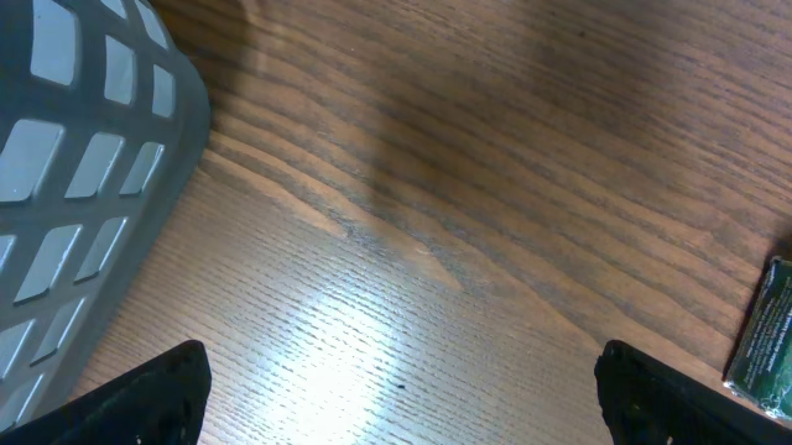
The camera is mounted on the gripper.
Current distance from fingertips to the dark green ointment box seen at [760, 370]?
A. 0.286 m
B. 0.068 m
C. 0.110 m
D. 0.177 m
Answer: D.
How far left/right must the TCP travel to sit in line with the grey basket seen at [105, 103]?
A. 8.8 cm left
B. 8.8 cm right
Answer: A.
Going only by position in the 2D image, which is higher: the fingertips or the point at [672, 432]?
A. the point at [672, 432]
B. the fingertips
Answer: B.
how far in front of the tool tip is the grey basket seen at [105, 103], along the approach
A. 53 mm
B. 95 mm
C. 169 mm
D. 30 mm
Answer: A.
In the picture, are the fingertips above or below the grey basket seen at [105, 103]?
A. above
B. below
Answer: B.
